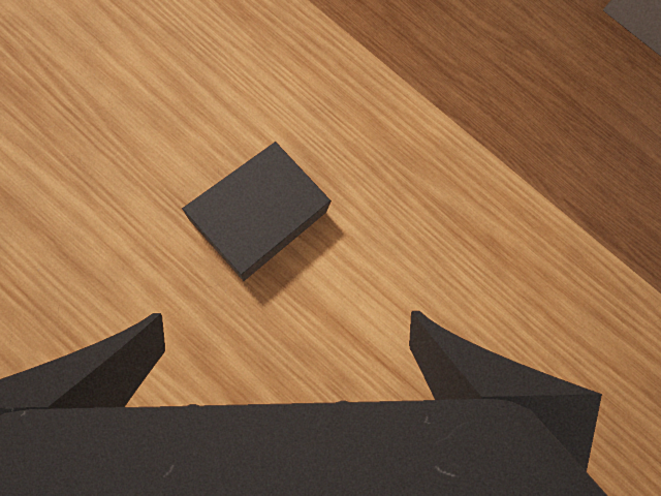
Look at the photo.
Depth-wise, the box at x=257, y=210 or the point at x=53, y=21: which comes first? The box at x=257, y=210.
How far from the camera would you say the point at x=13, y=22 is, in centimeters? About 30.4 centimeters.
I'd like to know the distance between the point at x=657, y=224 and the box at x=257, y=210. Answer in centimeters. About 169.8 centimeters.
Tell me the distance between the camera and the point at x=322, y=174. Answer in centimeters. About 31.4 centimeters.
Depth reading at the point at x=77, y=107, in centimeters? About 29.4 centimeters.
